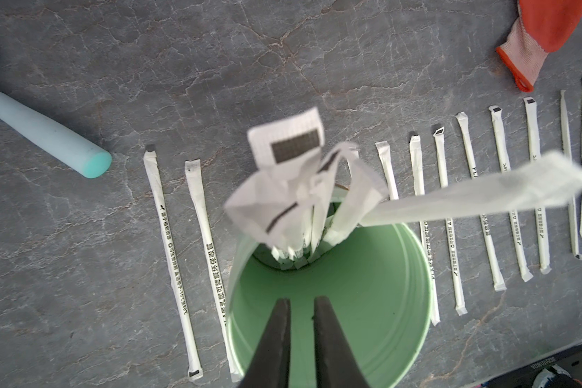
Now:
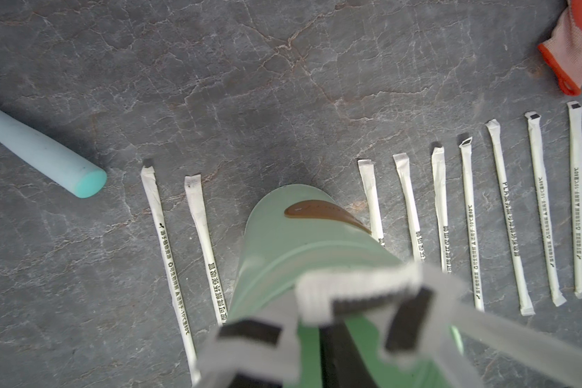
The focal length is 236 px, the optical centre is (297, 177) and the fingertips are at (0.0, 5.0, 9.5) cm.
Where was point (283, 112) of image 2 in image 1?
[276, 103]
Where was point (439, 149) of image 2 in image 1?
[416, 137]
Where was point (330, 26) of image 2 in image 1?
[317, 27]
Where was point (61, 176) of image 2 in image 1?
[69, 157]
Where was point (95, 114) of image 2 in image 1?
[101, 102]
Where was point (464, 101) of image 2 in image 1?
[436, 96]
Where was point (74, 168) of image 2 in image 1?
[82, 149]
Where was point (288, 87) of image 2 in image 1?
[280, 80]
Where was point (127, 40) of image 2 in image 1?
[133, 35]
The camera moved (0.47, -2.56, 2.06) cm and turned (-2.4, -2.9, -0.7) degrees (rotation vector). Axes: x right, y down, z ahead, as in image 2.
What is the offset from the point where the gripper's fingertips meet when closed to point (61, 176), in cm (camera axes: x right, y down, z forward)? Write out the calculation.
Same point in image 1: (69, 157)
Lens distortion: small
Corrected for the turn = (69, 157) rotated by (2.4, 2.9, 0.7) degrees = (90, 146)
Disparity in y = 146 − 176 = -30 px
Pixels from centre = 146 − 177 = -31 px
Depth = (focal length × move down − pixels from centre × move ahead) / disparity = (236 × (-2.56) − (-31) × 2.06) / (-30) = (-604.16 − (-63.86)) / (-30) = -540.3 / (-30) = 18.0 cm
Right of the camera = (x − centre x) × depth / focal length = (61 − 297) × 18.0 / 236 = -18.0 cm
Down from the camera = (y − centre y) × depth / focal length = (176 − 177) × 18.0 / 236 = -0.1 cm
From the fingertips = (right, down, depth) − fingertips = (-18.0, -0.1, 18.0) − (0.0, 5.0, 9.5) = (-18.0, -5.1, 8.5) cm
Between the fingers? no
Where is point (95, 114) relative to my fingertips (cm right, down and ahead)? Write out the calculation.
Same point in image 1: (101, 102)
Lens distortion: small
Corrected for the turn = (101, 102) rotated by (2.4, 2.9, 0.7) degrees = (119, 92)
Disparity in x = 119 − 95 = 24 px
Pixels from centre = 119 − 297 = -178 px
Depth = (focal length × move right − pixels from centre × move ahead) / disparity = (236 × 0.47 − (-178) × 2.06) / 24 = (110.92 − (-366.68)) / 24 = 477.6 / 24 = 19.9 cm
Right of the camera ≈ -17.1 cm
Down from the camera ≈ -5.0 cm
From the fingertips = (right, down, depth) − fingertips = (-17.1, -5.0, 19.9) − (0.0, 5.0, 9.5) = (-17.1, -10.0, 10.4) cm
Between the fingers? no
